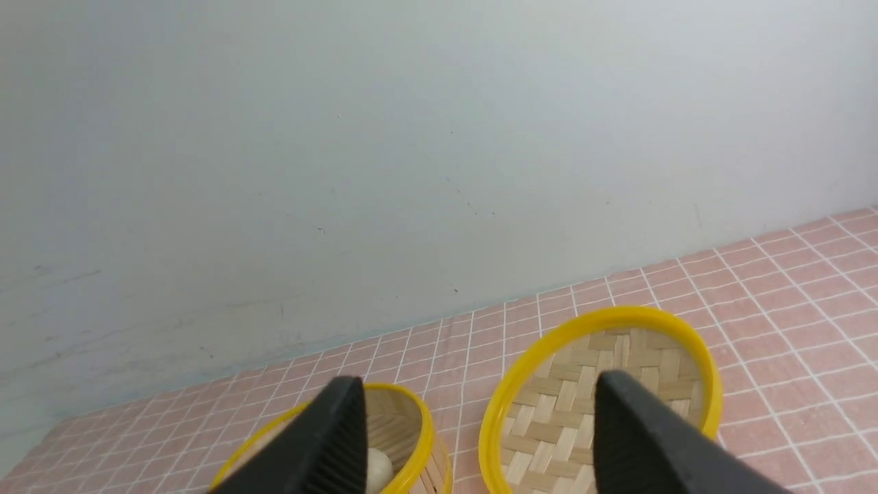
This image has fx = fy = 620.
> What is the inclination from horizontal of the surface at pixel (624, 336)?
32 degrees
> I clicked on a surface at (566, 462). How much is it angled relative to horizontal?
10 degrees
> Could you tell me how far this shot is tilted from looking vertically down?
71 degrees
